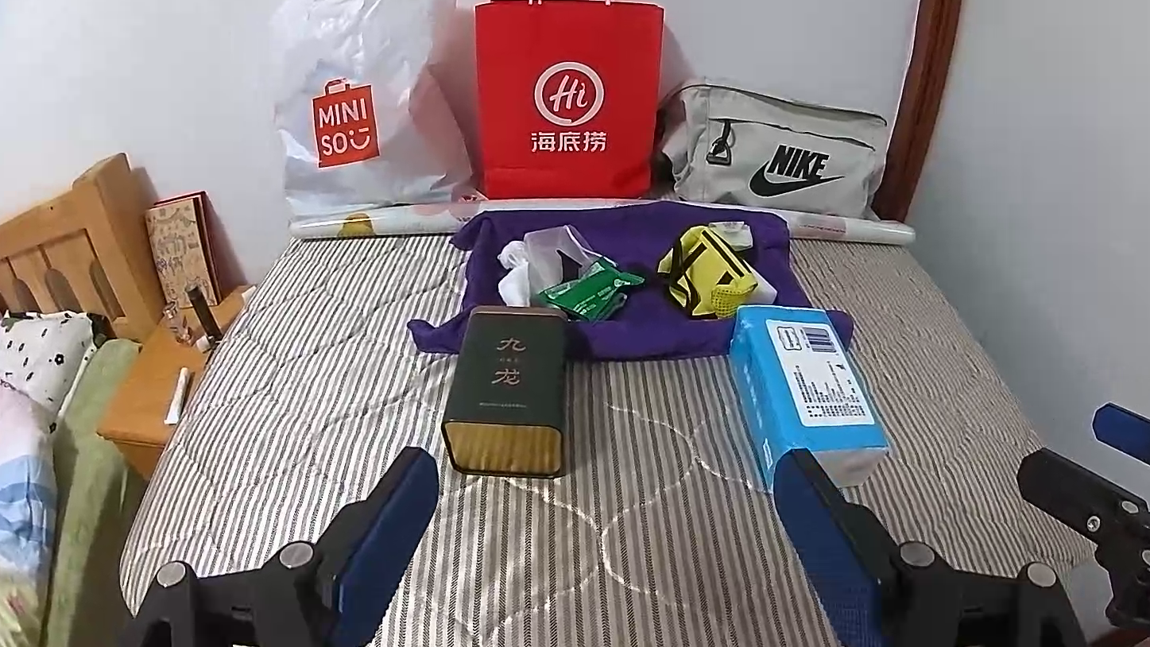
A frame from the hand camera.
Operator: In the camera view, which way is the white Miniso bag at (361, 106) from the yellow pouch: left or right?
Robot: left
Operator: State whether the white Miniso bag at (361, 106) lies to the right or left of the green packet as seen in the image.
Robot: left
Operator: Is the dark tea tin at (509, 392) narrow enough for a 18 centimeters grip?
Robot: yes
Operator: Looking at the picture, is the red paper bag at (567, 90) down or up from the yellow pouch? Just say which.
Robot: up
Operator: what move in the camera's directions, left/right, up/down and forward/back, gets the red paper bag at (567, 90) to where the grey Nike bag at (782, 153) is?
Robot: right by 28.5 centimeters, then down by 5.9 centimeters, then forward by 4.8 centimeters
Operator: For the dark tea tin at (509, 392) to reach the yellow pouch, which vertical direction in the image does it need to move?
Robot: up
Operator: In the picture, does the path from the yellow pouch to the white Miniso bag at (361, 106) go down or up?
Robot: up
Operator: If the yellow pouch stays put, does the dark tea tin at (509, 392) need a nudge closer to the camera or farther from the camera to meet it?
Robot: farther
